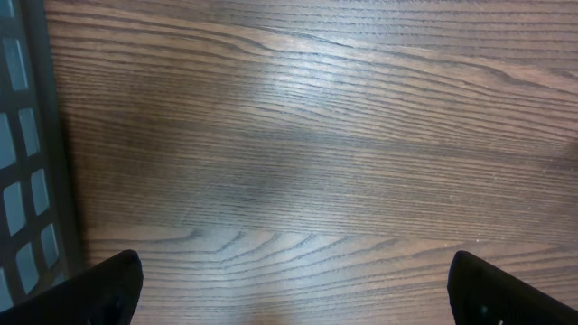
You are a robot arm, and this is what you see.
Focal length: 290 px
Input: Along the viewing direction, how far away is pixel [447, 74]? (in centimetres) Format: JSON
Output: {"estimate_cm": 23.4}
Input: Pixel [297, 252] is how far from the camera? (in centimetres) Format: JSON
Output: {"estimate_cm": 26.9}
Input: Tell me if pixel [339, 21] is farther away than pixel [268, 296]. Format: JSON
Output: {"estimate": false}
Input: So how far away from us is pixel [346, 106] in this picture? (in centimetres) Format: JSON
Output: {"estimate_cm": 23.4}
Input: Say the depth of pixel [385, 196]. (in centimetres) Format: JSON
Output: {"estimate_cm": 26.1}
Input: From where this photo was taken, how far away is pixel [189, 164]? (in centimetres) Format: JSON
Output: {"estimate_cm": 23.5}
